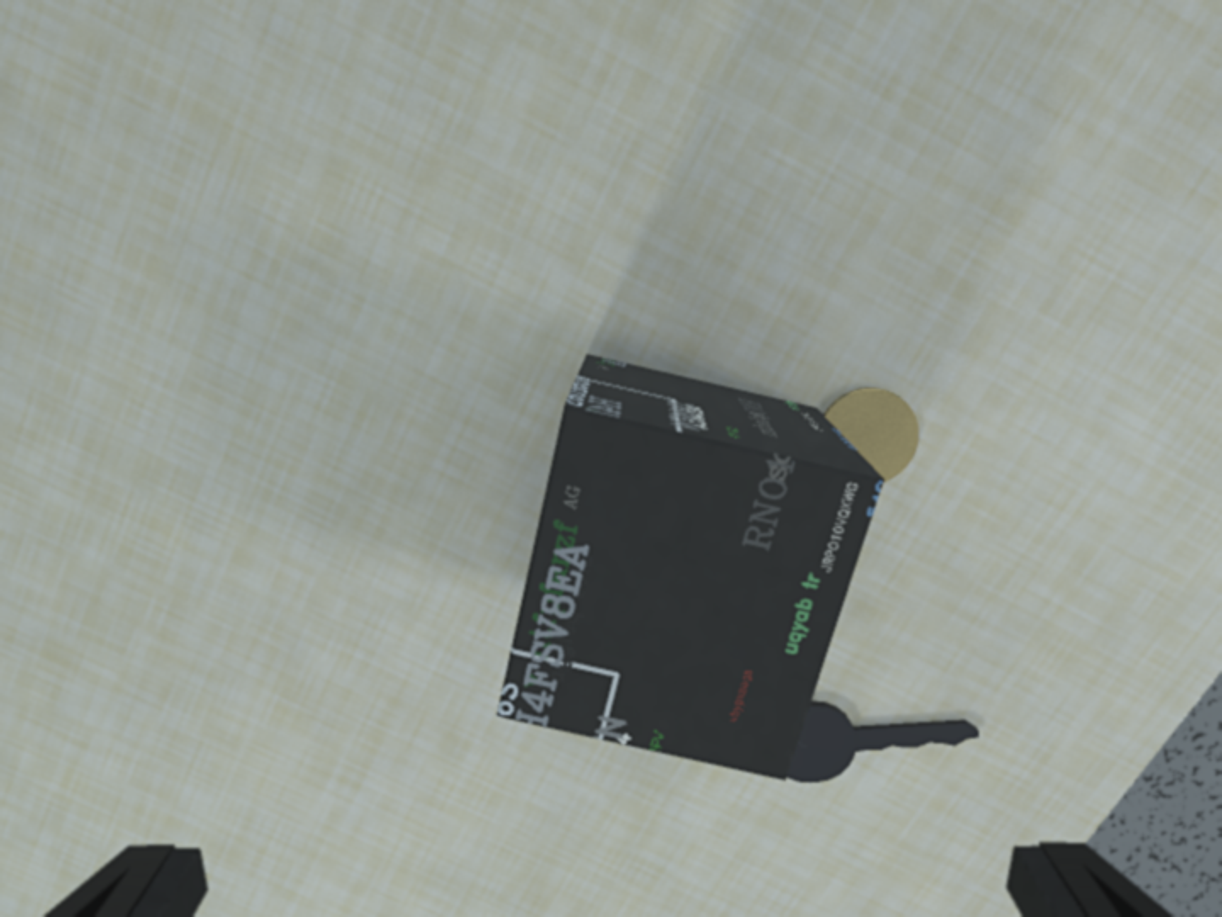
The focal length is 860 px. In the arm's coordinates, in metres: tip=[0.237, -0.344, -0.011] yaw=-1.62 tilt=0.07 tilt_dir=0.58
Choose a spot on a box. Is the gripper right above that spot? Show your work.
Box: pixel (686, 568)
Where the gripper would land: (625, 535)
Error right in the picture ≈ 0.011 m
Error up in the picture ≈ -0.005 m
Picture right, in the arm's axes = (cos(yaw), sin(yaw)) = (cos(-1.62), sin(-1.62)) = (-0.049, -0.999)
Picture up, in the arm's axes = (-sin(yaw), cos(yaw)) = (0.999, -0.049)
Move = error right * picture right + error up * picture up = 0.011 * (-0.049, -0.999) + (-0.005) * (0.999, -0.049) = (-0.006, -0.011) m
New position = tip + move = (0.237, -0.344) + (-0.006, -0.011) = (0.231, -0.355) m
Distance to move = sqrt((-0.006)^2 + (-0.011)^2) = 0.013 m
Lined up (within 0.02 m)? 0.013 < 0.02, so yes
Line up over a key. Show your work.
Key: pixel (844, 739)
Where the gripper would land: (625, 535)
Error right in the picture ≈ 0.058 m
Error up in the picture ≈ -0.079 m
Picture right, in the arm's axes = (cos(yaw), sin(yaw)) = (cos(-1.62), sin(-1.62)) = (-0.049, -0.999)
Picture up, in the arm's axes = (-sin(yaw), cos(yaw)) = (0.999, -0.049)
Move = error right * picture right + error up * picture up = 0.058 * (-0.049, -0.999) + (-0.079) * (0.999, -0.049) = (-0.082, -0.054) m
New position = tip + move = (0.237, -0.344) + (-0.082, -0.054) = (0.155, -0.398) m
Distance to move = sqrt((-0.082)^2 + (-0.054)^2) = 0.098 m
Lined up already (within 0.02 m)? 0.098 >= 0.02, so no
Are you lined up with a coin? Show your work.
Coin: pixel (878, 428)
Where the gripper would land: (625, 535)
Error right in the picture ≈ 0.060 m
Error up in the picture ≈ 0.006 m
Picture right, in the arm's axes = (cos(yaw), sin(yaw)) = (cos(-1.62), sin(-1.62)) = (-0.049, -0.999)
Picture up, in the arm's axes = (-sin(yaw), cos(yaw)) = (0.999, -0.049)
Move = error right * picture right + error up * picture up = 0.060 * (-0.049, -0.999) + 0.006 * (0.999, -0.049) = (0.003, -0.060) m
New position = tip + move = (0.237, -0.344) + (0.003, -0.060) = (0.240, -0.404) m
Distance to move = sqrt(0.003^2 + (-0.060)^2) = 0.060 m
Lined up (within 0.02 m)? 0.060 >= 0.02, so no
